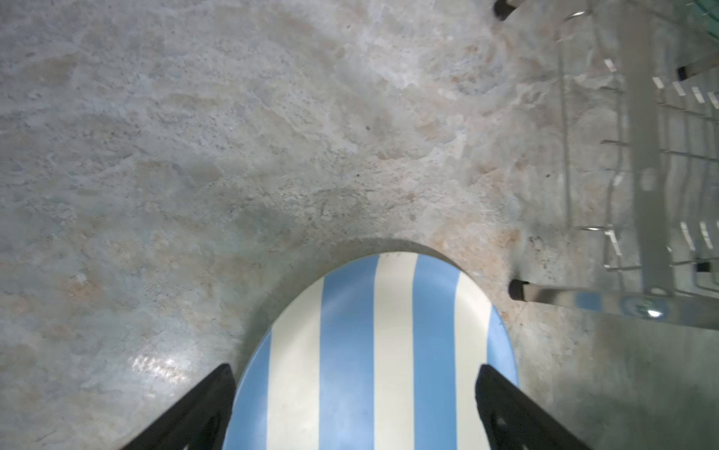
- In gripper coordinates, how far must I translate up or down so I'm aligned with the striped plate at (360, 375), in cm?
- 6 cm down
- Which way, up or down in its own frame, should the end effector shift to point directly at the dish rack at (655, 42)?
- up
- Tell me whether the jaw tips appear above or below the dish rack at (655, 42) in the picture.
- below
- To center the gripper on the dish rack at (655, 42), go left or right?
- right
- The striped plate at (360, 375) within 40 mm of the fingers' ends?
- no
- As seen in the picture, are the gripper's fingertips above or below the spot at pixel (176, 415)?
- above
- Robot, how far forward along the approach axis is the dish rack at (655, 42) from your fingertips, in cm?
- 10 cm
